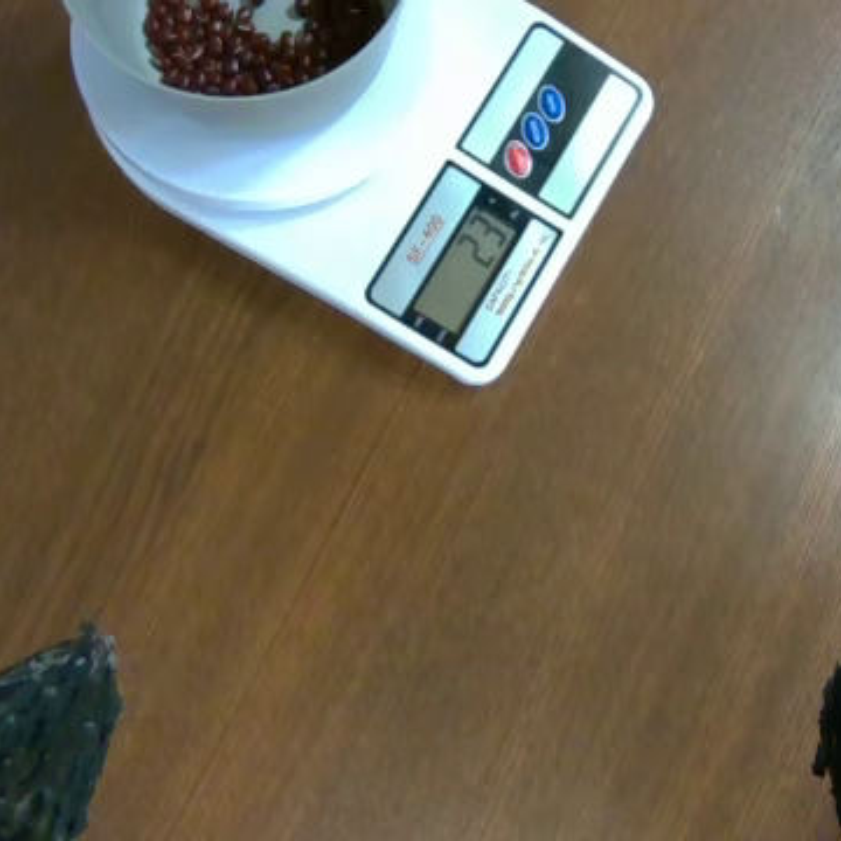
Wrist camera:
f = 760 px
(1) tcp to the bowl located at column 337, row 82 along the approach axis, how far
Tell me briefly.
Solution: About 20.6 cm along the axis.
(2) tcp to the scale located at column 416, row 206 along the approach axis, how far
Tell me briefly.
Solution: About 23.9 cm along the axis.
(3) Alignment to the scale, two components please: lateral and vertical. Tell me briefly.
Solution: 2.6 cm to the left and 1.6 cm up.
